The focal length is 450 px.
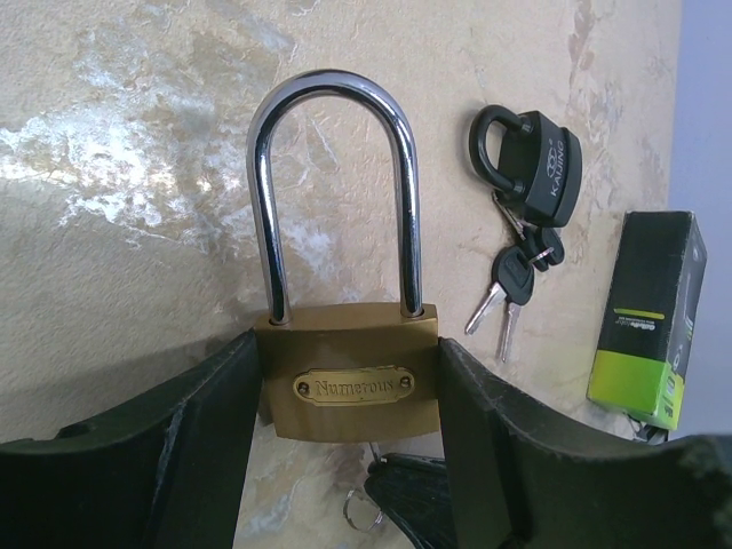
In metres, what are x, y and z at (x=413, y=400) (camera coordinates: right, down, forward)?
(0.013, 0.039, 0.143)

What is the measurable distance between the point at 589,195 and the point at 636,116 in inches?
5.43

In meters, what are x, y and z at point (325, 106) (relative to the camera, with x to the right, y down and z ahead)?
(-0.018, -0.064, 0.166)

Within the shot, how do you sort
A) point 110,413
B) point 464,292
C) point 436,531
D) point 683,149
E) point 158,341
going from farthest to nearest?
1. point 683,149
2. point 464,292
3. point 436,531
4. point 158,341
5. point 110,413

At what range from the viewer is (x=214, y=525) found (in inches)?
4.12

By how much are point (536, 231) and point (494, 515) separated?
0.729 ft

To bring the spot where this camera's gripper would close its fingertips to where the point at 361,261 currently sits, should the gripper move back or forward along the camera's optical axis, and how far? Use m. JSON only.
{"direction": "forward", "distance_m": 0.037}

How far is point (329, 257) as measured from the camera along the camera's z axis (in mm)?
173

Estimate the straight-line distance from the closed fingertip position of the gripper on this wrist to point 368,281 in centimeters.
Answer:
4.7

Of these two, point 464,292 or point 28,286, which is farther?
point 464,292

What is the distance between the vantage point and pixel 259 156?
0.109 meters

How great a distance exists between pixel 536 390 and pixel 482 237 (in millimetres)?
135

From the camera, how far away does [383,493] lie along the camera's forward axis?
0.162 m

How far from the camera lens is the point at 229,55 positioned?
0.138 m

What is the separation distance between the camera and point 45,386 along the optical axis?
4.38 inches

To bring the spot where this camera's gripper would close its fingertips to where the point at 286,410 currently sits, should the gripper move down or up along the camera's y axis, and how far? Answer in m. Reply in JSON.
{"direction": "down", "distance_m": 0.019}

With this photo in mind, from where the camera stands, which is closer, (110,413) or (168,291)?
(110,413)

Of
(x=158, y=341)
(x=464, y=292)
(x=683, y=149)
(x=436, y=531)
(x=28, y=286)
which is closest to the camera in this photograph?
(x=28, y=286)

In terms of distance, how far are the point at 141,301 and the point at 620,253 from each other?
0.414m

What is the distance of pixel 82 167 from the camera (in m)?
0.113

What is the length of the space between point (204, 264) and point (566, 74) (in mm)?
288

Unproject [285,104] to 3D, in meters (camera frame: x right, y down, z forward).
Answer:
(-0.020, -0.040, 0.102)

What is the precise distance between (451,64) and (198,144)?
139mm

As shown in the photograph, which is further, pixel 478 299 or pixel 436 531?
pixel 478 299

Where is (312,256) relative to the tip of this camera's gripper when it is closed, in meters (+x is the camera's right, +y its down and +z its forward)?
(-0.014, -0.032, 0.019)

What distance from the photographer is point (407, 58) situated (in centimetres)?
19.4

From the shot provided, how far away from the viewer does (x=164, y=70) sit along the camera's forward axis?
0.125 m
